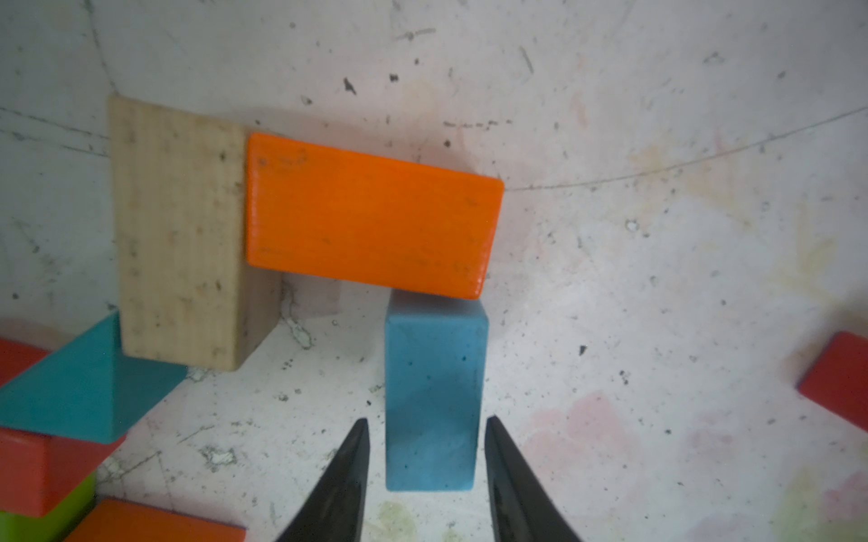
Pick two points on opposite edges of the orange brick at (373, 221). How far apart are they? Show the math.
True span ≈ 5.9 cm
Endpoints: (247, 197), (492, 245)
Span in the image = sqrt((492 - 247)^2 + (245 - 197)^2) = 250 px
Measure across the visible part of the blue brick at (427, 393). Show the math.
True span ≈ 2.8 cm
Endpoints: (385, 390), (481, 398)
Span in the image = sqrt((481 - 385)^2 + (398 - 390)^2) = 96 px
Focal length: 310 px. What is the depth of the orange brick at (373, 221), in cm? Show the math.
Depth = focal length * true span / span in the image = 310 * 5.9 / 250 = 7.3 cm
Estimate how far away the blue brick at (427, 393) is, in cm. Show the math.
Depth = focal length * true span / span in the image = 310 * 2.8 / 96 = 9.0 cm
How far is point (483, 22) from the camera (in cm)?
8.9
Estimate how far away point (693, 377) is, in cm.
12.5
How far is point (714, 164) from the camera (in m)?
0.102
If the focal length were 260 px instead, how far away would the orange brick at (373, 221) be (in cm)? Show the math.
Depth = focal length * true span / span in the image = 260 * 5.9 / 250 = 6.1 cm
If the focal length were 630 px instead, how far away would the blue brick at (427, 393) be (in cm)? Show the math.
Depth = focal length * true span / span in the image = 630 * 2.8 / 96 = 18.4 cm
